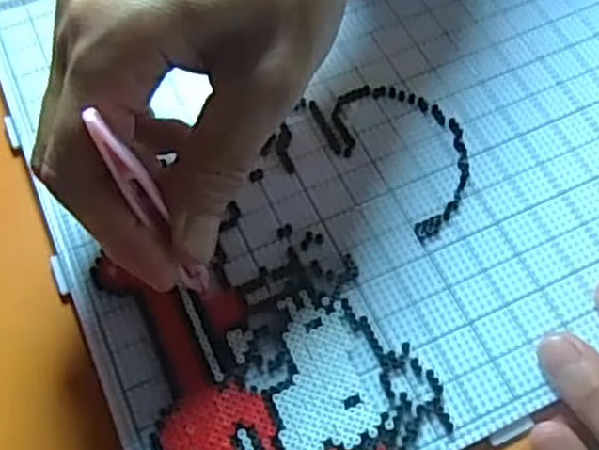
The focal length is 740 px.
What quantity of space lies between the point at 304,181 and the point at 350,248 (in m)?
0.031

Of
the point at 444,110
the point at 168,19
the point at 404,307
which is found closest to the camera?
the point at 168,19

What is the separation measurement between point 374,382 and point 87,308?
0.097 meters

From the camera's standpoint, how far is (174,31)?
187mm

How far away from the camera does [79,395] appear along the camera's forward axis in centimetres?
23.7

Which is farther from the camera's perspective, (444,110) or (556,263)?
(444,110)

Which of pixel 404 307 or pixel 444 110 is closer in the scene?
pixel 404 307

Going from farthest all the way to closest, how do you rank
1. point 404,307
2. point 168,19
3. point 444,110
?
1. point 444,110
2. point 404,307
3. point 168,19

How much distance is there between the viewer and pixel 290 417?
226mm

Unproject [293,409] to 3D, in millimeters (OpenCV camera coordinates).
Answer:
(-2, 56, 227)

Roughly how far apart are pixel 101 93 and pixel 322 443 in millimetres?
119

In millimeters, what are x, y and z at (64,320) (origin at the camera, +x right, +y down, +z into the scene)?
(-78, 32, 249)

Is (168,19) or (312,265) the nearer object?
(168,19)

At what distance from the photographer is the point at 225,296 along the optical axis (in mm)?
244

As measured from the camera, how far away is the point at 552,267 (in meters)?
0.248

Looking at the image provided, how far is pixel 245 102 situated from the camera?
20.3 centimetres

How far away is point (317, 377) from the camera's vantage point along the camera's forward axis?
0.760ft

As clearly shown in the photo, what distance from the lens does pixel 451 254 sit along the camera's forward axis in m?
0.252

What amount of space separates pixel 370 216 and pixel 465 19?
0.324ft

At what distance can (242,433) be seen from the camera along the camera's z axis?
0.224m

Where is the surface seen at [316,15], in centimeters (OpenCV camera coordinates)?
(0.5, -5.8, 20.3)

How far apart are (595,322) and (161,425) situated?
14.1 cm

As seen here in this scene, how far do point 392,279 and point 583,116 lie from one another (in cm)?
10.0
